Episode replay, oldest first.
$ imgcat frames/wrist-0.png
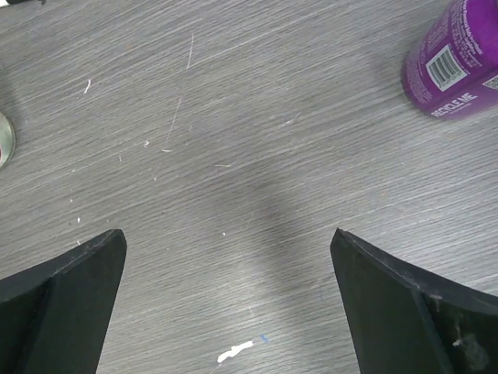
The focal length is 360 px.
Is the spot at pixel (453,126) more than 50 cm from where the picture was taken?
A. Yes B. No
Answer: B. No
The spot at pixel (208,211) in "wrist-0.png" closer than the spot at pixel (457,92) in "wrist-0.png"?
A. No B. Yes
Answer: A. No
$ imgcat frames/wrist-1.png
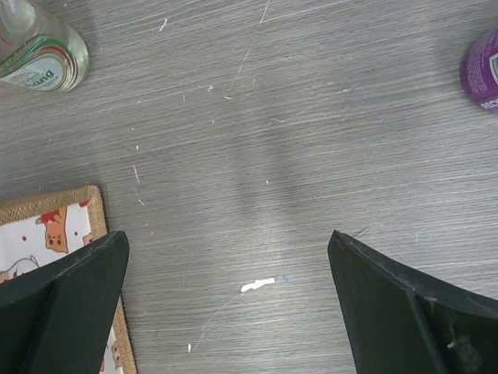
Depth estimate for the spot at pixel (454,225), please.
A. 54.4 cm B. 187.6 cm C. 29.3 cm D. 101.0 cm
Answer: C. 29.3 cm
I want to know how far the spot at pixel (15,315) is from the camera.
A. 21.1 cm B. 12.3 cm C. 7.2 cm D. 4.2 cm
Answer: C. 7.2 cm
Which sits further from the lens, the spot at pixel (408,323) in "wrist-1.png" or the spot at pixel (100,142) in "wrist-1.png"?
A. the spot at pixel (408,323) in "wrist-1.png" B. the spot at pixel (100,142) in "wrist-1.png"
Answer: B. the spot at pixel (100,142) in "wrist-1.png"
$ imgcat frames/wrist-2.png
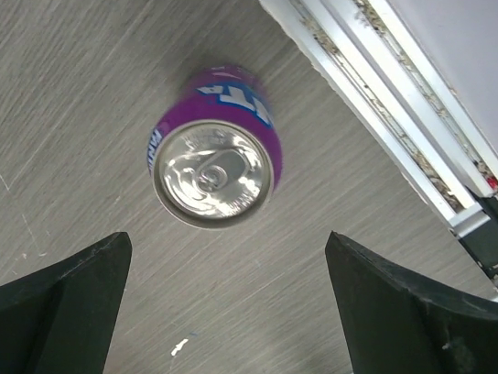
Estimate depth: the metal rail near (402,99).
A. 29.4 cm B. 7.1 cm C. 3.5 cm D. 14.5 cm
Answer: A. 29.4 cm
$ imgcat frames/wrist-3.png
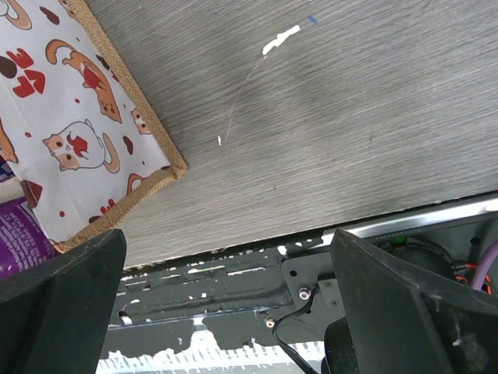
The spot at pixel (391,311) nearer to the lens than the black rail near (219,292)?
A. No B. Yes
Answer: B. Yes
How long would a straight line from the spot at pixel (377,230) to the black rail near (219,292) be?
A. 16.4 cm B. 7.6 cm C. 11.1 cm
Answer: A. 16.4 cm
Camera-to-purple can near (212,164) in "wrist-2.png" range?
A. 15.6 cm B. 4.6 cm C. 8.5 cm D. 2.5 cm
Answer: A. 15.6 cm
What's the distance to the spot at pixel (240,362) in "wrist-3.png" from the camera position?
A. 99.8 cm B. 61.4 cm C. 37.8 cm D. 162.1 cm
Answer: C. 37.8 cm
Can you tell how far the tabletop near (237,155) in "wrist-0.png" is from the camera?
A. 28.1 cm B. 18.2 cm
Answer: A. 28.1 cm
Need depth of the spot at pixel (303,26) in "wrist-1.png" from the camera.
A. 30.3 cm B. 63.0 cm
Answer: A. 30.3 cm
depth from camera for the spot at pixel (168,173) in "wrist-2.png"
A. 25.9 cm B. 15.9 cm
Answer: B. 15.9 cm
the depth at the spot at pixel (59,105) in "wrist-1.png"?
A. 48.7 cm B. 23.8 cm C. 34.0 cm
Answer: C. 34.0 cm
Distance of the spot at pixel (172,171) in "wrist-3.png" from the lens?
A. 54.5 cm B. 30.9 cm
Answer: B. 30.9 cm
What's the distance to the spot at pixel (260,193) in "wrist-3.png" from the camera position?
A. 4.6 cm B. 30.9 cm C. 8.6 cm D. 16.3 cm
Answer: B. 30.9 cm
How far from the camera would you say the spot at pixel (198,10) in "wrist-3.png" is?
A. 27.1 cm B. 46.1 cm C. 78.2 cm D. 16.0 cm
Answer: A. 27.1 cm
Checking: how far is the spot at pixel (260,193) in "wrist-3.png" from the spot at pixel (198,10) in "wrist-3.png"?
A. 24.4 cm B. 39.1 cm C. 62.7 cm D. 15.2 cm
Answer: D. 15.2 cm
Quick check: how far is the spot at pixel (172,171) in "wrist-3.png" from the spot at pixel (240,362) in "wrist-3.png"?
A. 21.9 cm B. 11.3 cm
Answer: A. 21.9 cm
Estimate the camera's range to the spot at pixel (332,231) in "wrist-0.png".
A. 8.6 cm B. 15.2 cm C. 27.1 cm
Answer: C. 27.1 cm
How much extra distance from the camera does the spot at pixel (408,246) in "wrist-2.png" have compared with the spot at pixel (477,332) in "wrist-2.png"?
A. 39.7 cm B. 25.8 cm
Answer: B. 25.8 cm
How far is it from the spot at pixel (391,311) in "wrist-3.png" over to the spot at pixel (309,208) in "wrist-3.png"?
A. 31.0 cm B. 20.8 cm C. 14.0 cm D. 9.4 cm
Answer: B. 20.8 cm
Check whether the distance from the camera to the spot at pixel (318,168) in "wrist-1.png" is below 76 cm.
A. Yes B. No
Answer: A. Yes
